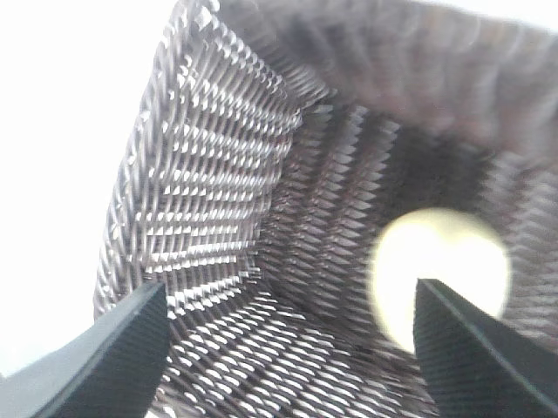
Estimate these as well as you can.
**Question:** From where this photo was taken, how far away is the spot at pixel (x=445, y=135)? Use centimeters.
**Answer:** 20.7

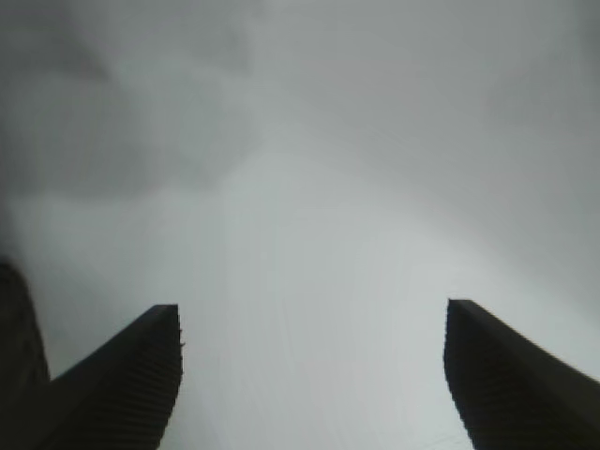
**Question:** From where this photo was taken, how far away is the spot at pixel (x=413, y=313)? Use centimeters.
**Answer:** 31.3

